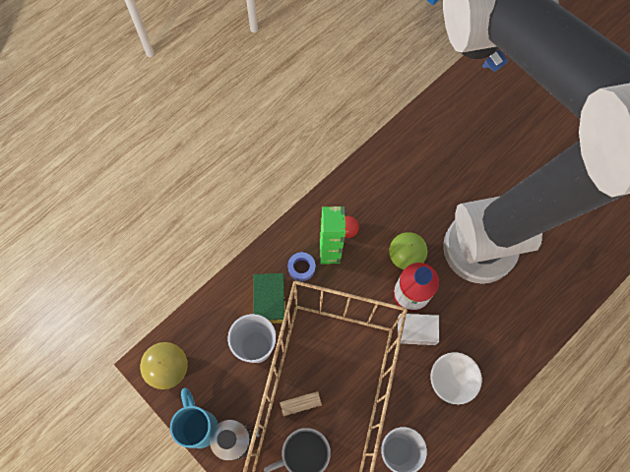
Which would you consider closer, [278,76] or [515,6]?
[515,6]

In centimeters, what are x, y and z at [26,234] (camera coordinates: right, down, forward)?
(-93.3, -0.5, 217.6)

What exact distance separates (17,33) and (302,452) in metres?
1.94

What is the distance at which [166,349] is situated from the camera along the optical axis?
1183 millimetres

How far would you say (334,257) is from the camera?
1263mm

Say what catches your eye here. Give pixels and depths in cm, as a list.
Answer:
- bottle (415, 286): 117.2 cm
- cup (252, 338): 125.6 cm

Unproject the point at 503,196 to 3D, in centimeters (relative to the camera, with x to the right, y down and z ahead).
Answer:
(29.7, -6.3, 106.1)

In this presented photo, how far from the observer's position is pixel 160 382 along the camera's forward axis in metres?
1.17

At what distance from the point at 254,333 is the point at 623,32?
1034 mm

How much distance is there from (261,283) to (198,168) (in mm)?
1091

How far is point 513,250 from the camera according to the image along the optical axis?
1.17m

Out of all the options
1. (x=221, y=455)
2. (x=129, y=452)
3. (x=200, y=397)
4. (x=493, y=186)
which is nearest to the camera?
(x=221, y=455)

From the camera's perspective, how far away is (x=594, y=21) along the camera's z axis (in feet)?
4.88

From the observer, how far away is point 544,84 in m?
0.78

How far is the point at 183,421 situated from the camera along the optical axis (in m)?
1.19

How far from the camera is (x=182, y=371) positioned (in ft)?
3.89

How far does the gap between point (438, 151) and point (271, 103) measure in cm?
107.2

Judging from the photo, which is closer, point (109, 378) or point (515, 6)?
point (515, 6)
